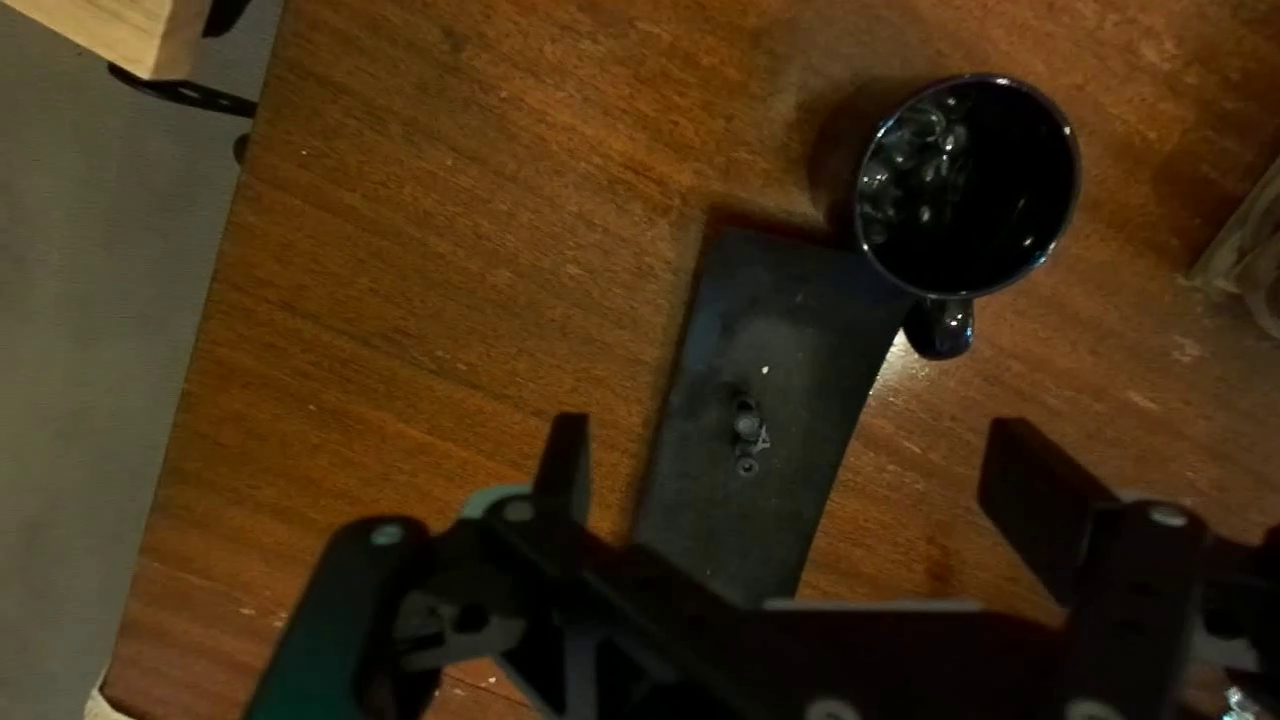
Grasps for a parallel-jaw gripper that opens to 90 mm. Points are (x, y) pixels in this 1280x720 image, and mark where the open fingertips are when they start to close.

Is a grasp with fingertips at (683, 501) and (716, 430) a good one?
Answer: No

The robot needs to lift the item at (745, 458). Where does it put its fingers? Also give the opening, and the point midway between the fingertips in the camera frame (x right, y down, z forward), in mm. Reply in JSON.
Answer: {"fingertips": [[710, 430], [792, 432]], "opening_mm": 43, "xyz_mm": [56, 36, 391]}

